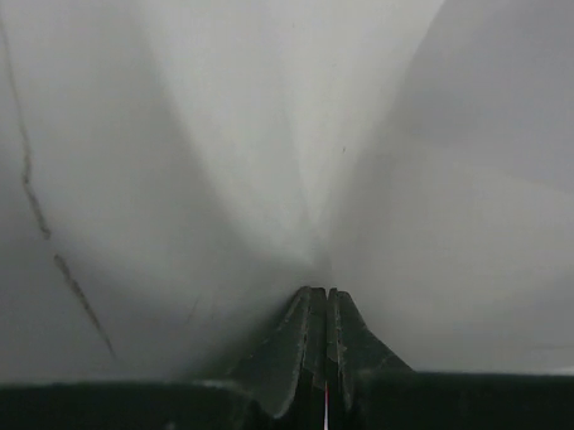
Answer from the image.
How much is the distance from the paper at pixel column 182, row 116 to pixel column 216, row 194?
0.019 metres

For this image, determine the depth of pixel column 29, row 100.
0.075 metres

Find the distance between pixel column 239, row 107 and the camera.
0.107 metres

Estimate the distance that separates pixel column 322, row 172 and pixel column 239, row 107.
0.039 metres

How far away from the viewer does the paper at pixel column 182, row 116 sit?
0.096 metres

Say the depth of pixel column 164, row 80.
0.091 metres

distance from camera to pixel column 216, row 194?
0.108 metres

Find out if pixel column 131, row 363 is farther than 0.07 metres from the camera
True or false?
true

